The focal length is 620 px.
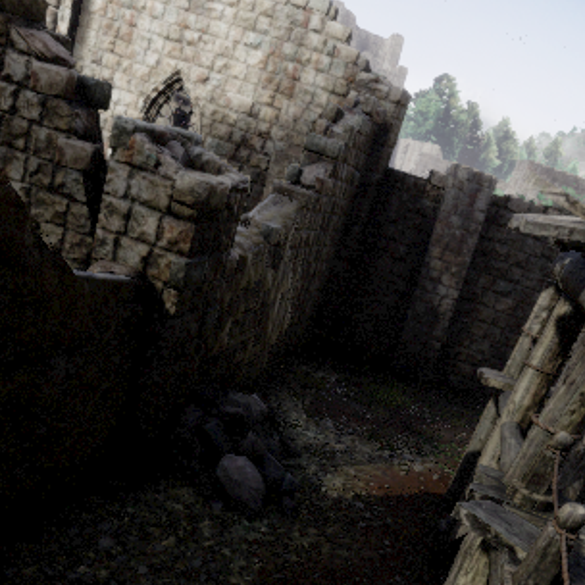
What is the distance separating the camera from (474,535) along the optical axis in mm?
6058

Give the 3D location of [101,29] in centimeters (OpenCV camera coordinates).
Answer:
(-527, -728, 1955)

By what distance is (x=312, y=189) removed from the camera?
14.3 meters

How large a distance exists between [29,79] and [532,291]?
14.4m

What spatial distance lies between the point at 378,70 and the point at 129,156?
257 feet

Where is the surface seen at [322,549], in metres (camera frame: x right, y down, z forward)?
(0.43, 3.67, 8.39)

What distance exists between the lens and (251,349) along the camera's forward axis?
507 inches

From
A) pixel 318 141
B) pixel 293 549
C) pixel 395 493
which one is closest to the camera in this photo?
pixel 293 549

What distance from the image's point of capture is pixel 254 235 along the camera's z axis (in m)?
12.2

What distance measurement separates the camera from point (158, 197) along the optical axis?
836cm

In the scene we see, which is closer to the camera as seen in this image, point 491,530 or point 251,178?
point 491,530

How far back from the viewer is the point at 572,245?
25.3 feet

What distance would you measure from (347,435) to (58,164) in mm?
7346

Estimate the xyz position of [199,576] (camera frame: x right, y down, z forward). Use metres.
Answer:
(-1.12, 3.45, 7.25)

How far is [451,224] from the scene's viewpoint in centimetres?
1781

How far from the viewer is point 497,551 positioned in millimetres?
4877

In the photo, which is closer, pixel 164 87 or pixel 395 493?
pixel 395 493

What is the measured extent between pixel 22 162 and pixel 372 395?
959cm

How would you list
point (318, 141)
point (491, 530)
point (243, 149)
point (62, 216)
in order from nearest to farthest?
point (491, 530), point (62, 216), point (318, 141), point (243, 149)

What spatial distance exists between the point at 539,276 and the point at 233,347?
10625 millimetres

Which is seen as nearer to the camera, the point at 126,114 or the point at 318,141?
the point at 318,141

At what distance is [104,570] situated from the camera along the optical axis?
6.99 metres

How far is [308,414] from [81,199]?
660cm
